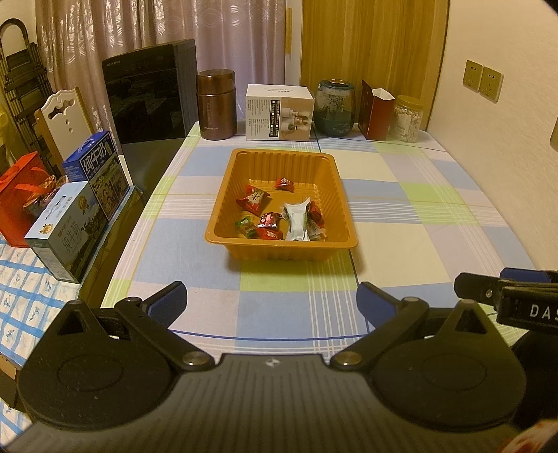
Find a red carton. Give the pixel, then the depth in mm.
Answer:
(375, 111), 664 mm

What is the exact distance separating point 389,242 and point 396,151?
392mm

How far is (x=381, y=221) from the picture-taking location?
46.9 cm

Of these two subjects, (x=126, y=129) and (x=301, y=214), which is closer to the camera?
(x=301, y=214)

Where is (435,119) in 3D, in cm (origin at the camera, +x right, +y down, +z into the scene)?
(60.0, -37.2, 76.7)

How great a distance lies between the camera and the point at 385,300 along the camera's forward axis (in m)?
0.100

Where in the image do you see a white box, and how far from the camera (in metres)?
(279,113), 0.652 metres

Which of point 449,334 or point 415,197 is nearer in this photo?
point 449,334

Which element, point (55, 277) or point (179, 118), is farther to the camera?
point (179, 118)

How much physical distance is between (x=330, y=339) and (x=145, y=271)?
0.959 feet

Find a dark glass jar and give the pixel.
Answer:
(335, 107)

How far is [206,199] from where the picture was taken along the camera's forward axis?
0.510 m

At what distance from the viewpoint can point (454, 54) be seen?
562 millimetres

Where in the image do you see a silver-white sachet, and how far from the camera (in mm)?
(296, 222), 405 mm

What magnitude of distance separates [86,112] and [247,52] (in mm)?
1019

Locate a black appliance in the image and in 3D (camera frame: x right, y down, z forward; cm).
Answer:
[150,93], at (-44.1, -46.1, 79.0)

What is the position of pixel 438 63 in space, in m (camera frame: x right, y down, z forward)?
(0.583, -0.551, 0.643)

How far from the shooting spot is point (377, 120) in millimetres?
683

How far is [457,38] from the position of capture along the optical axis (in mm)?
515

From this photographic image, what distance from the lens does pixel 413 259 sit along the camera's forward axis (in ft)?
1.302

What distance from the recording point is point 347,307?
1.111 feet

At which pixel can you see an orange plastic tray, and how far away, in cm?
(241, 240), 34.5 cm

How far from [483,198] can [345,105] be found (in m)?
0.471
